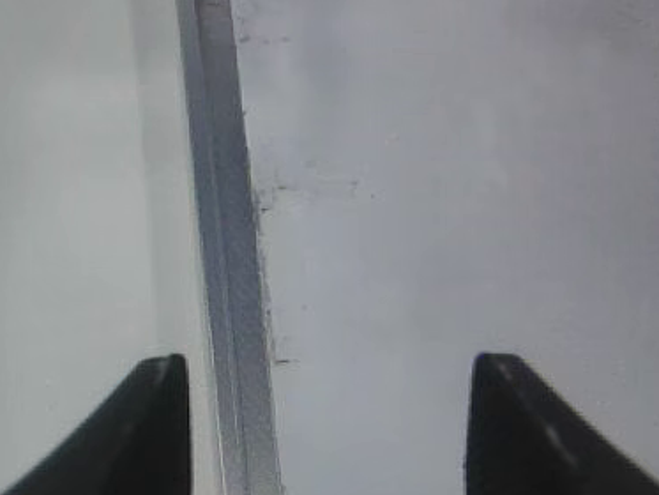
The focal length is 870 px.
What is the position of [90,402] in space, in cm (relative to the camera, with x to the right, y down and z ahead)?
(-7.5, 4.8, 27.6)

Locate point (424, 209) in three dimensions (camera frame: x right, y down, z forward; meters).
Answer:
(0.031, -0.013, 0.286)

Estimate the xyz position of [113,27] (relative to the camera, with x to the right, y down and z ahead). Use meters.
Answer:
(-0.071, -0.073, 0.283)

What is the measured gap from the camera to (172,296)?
0.915 ft

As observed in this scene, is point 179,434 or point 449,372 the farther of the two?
point 449,372

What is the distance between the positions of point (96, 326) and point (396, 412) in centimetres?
9.9

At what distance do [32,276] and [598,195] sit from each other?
0.19 meters

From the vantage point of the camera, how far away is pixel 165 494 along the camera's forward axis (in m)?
0.10

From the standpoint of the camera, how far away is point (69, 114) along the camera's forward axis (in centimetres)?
28.0

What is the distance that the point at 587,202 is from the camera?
29.1 cm

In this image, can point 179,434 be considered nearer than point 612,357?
Yes

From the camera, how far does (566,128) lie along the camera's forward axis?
0.959ft

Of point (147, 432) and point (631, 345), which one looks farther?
point (631, 345)

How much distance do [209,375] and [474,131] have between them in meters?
0.12

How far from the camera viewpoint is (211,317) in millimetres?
278

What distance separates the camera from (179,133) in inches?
11.11

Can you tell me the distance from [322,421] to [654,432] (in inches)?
4.22

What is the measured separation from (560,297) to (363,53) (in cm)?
10.3

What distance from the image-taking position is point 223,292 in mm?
278

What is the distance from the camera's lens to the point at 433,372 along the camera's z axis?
0.28 m

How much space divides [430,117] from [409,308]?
0.06 m
